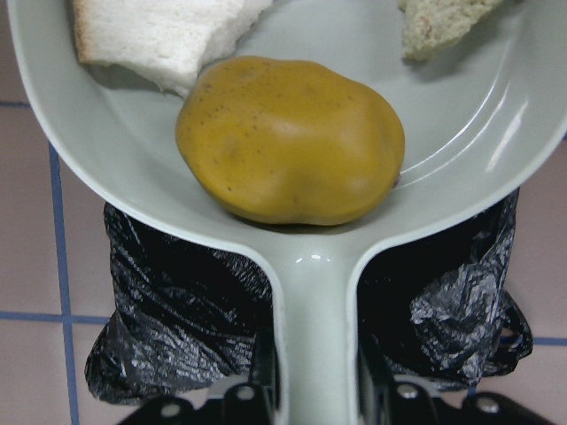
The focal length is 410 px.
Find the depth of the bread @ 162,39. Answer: about 0.191 metres
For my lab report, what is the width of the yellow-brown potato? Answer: about 0.066 metres
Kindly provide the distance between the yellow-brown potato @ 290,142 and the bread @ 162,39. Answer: about 0.088 metres
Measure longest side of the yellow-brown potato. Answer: about 0.095 metres
